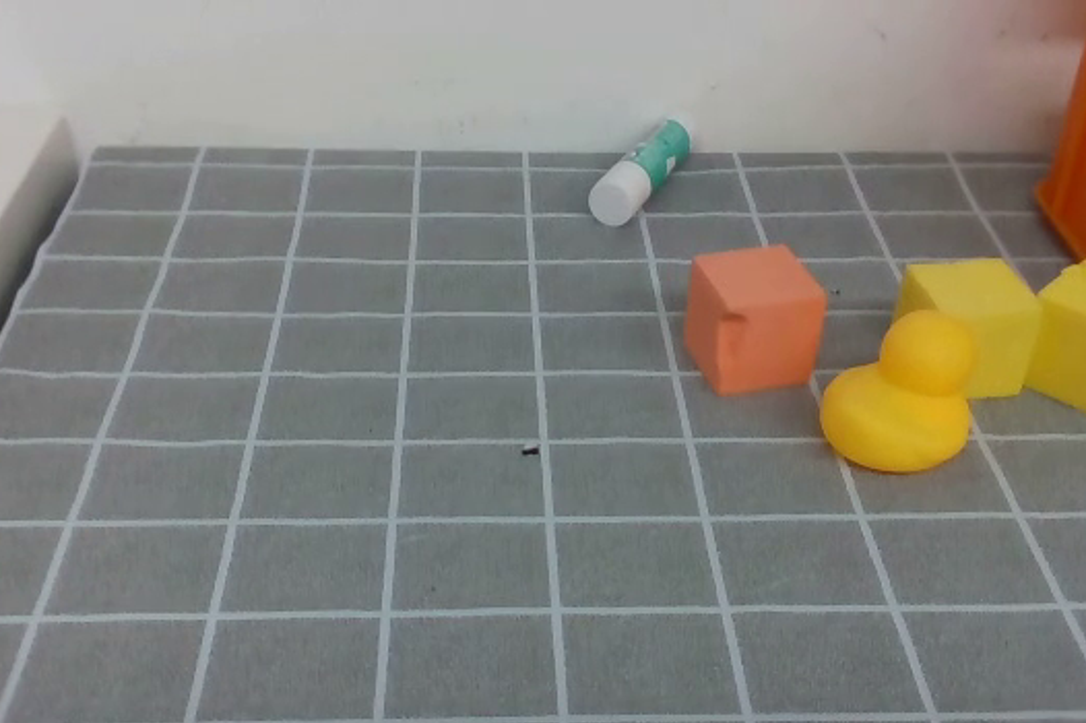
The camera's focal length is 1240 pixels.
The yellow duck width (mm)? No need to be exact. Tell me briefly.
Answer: Probably around 38 mm.
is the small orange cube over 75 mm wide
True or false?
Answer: False.
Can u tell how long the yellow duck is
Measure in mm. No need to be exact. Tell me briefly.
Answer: I'd guess 53 mm.
